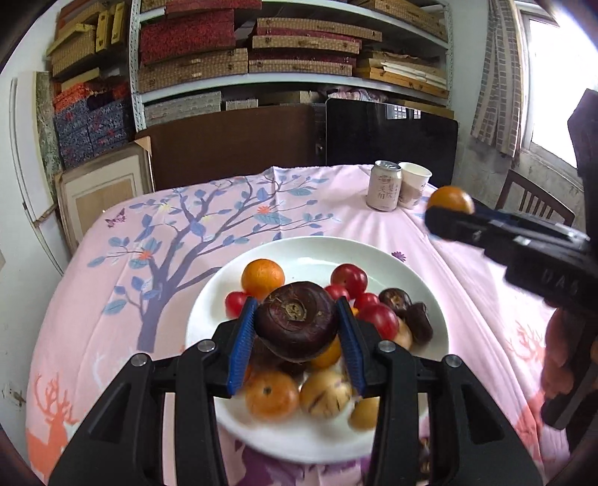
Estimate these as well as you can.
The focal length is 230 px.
### From the camera's point of view, is point (217, 56) more than 39 cm away? True or false?
true

### Point (231, 314) or point (428, 79): which one is nearer the camera? Reply in plain English.
Point (231, 314) is closer to the camera.

### Along the viewing direction, how far away is point (440, 205)? Give it in cm. Reply in plain English.
12.1 cm or so.

### Depth ordering question: point (234, 74) in front of point (368, 124) relative to the camera? True or false?
true

### Guess how far point (444, 141) is from the lens. Give it in cm. Reply in plain English.
That's 113.6 cm.

### what's the real distance point (231, 314) to point (444, 141)
Give it in cm. Reply in plain English.
The distance is about 155.4 cm.

